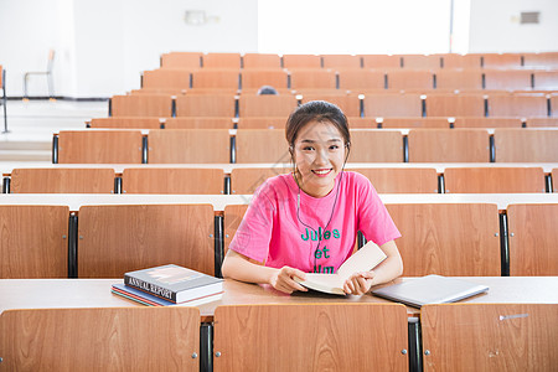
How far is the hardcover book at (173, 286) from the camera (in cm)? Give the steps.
Opposite edges: (124, 276), (222, 290)
Actual size ≈ 24.0 cm
Size in pixels = sqrt((222 - 124)^2 + (290 - 276)^2) = 99 px
Focal length ≈ 580 px
Depth = focal length * actual size / size in pixels = 580 * 24.0 / 99 = 140.6 cm
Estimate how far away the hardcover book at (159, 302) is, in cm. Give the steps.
Opposite edges: (110, 288), (219, 299)
Actual size ≈ 26.1 cm
Size in pixels = sqrt((219 - 110)^2 + (299 - 288)^2) = 110 px
Depth = focal length * actual size / size in pixels = 580 * 26.1 / 110 = 137.6 cm
